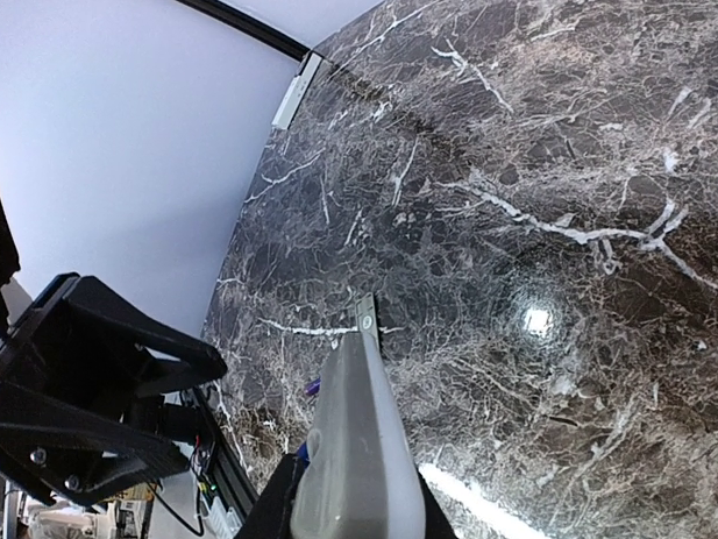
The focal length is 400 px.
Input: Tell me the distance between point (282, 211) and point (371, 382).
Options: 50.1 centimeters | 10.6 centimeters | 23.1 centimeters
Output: 50.1 centimeters
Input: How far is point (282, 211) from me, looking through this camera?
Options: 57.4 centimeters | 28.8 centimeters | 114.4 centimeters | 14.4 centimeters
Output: 57.4 centimeters
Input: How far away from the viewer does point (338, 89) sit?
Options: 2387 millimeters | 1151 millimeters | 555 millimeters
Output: 555 millimeters
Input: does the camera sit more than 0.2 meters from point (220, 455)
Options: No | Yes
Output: Yes
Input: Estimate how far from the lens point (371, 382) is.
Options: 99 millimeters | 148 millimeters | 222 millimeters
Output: 99 millimeters
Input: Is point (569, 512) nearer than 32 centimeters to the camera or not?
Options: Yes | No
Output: Yes
